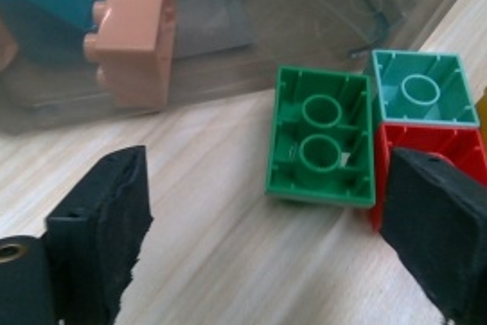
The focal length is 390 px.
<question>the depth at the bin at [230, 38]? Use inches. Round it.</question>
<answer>5 inches</answer>
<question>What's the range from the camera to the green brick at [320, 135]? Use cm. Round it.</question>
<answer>12 centimeters</answer>
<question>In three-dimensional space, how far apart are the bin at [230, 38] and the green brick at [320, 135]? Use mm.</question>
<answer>43 millimeters</answer>
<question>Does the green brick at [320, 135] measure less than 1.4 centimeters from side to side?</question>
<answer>no</answer>
